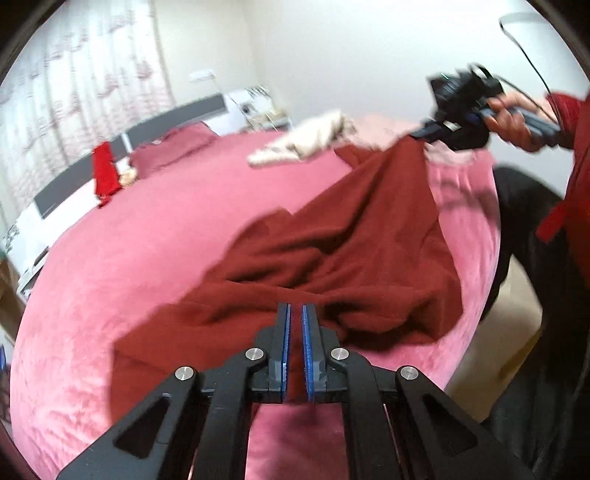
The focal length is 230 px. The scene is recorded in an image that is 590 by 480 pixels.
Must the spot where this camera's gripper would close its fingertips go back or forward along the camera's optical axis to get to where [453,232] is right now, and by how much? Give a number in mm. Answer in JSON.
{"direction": "forward", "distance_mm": 135}

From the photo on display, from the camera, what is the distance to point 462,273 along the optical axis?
0.210 m

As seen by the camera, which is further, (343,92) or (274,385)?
(343,92)

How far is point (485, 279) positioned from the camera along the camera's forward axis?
192mm

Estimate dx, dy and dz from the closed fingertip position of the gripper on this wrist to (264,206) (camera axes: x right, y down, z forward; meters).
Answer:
(-0.058, -0.112, 0.304)

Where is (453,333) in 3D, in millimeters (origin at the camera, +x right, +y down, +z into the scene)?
(150, 82, 162)

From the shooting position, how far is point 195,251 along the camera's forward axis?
0.364 meters

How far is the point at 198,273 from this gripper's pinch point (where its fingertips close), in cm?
23.5

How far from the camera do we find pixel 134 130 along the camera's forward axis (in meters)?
1.197

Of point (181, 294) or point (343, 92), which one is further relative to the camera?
point (343, 92)

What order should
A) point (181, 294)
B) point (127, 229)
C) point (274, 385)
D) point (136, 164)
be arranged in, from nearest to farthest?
point (274, 385)
point (181, 294)
point (127, 229)
point (136, 164)

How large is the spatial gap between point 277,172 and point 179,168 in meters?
0.738

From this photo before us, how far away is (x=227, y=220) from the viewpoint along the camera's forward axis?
0.426 meters

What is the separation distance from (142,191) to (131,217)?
1.215ft

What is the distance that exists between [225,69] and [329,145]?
169.8 cm

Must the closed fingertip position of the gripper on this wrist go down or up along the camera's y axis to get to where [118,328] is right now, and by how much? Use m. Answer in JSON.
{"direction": "down", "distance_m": 0.089}

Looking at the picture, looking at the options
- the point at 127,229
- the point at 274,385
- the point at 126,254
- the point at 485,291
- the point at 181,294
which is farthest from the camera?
the point at 127,229

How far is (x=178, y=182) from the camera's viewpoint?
779 mm

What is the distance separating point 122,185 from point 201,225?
1247mm

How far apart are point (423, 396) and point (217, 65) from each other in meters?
2.247

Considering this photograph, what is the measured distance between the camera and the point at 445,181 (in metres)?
0.379

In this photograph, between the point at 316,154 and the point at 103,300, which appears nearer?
the point at 103,300

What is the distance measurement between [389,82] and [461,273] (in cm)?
136.4

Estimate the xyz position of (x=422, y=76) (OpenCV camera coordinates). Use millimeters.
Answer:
(724, -959, 845)

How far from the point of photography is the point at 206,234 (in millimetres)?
402

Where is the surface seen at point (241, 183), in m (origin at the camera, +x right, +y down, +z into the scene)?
(-0.140, -0.167, 0.575)

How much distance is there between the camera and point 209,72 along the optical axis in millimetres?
1414
